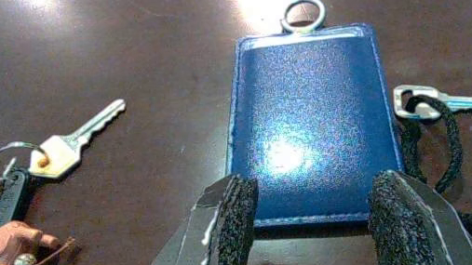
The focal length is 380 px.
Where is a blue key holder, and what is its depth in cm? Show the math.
Pixel: (305, 124)
Opposite edges: (231, 115), (389, 105)
Apparent size = sqrt((389 - 231)**2 + (115 - 105)**2) = 158 px
Actual size ~ 6.7 cm
Depth = focal length * actual size / apparent size = 380 * 6.7 / 158 = 16.1 cm
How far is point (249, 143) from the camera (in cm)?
15.7
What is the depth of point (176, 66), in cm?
19.5
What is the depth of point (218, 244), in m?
0.076
